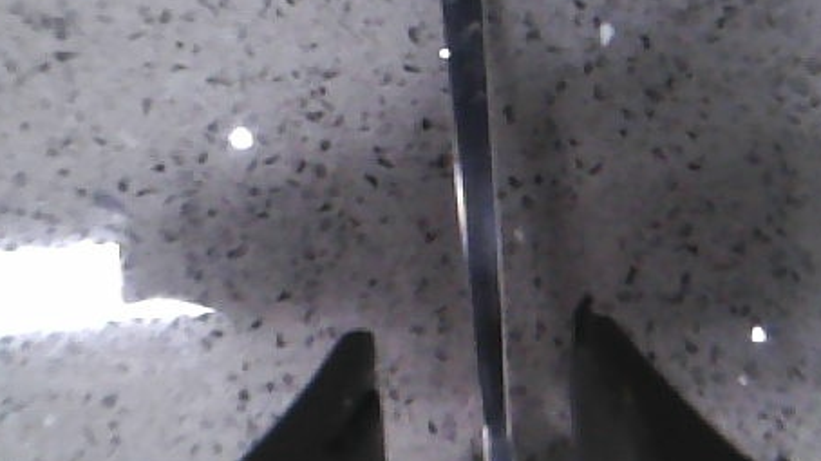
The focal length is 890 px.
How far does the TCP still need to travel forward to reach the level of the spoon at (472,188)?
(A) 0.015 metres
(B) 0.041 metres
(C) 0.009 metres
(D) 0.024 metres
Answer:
(B)
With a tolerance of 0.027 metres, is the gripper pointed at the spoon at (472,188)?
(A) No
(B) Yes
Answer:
(B)
